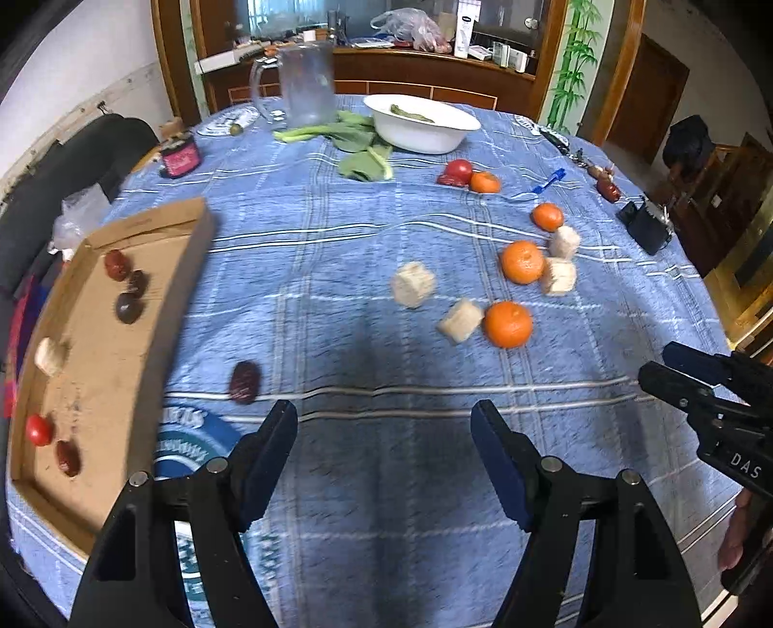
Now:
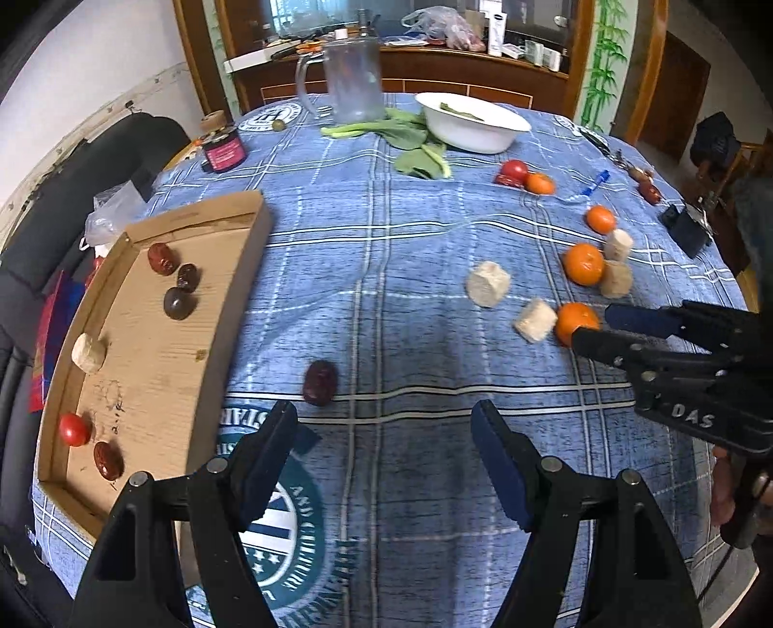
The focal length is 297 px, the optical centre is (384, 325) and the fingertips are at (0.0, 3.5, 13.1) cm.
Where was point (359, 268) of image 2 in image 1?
[289, 271]
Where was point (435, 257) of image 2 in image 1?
[361, 259]
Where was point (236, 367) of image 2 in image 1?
[174, 369]
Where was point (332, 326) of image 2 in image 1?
[258, 329]
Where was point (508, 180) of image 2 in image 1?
[450, 180]
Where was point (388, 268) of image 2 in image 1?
[314, 271]
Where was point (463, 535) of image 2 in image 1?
[381, 534]
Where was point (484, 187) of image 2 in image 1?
[424, 187]
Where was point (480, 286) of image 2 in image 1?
[403, 286]
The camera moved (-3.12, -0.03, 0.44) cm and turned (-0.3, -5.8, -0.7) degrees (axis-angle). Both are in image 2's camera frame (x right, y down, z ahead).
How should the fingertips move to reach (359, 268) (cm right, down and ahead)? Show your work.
Match in image 1: (289, 271)
Lens distortion: too large to triangulate
Depth ~ 22.0 cm
Right of the camera = (x - centre x) * depth / focal length = (359 - 384) * 22.0 / 297 = -1.9 cm
Down from the camera = (y - centre y) * depth / focal length = (268 - 325) * 22.0 / 297 = -4.2 cm
From the fingertips = (right, down, depth) - fingertips = (-1.9, -4.2, 22.0) - (0.0, 3.5, 13.1) = (-1.9, -7.7, 8.9) cm
If I closed now, would that point be between the fingertips? no
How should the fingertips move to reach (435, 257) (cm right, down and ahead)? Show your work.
Match in image 1: (361, 259)
Lens distortion: small
Without the rotation = (361, 259) rotated by (0.3, 5.8, 0.7) degrees = (392, 257)
Disparity in x = 392 - 435 = -43 px
Pixels from centre = 392 - 384 = 8 px
Depth = (focal length * move right - pixels from centre * move ahead) / disparity = (297 * (-3.12) - 8 * 0.44) / (-43) = (-926.64 - 3.52) / (-43) = -930.16 / (-43) = 21.6 cm
Right of the camera ~ 3.8 cm
Down from the camera ~ -5.1 cm
From the fingertips = (right, down, depth) - fingertips = (3.8, -5.1, 21.6) - (0.0, 3.5, 13.1) = (3.8, -8.6, 8.5) cm
If I closed now, would that point be between the fingertips? no
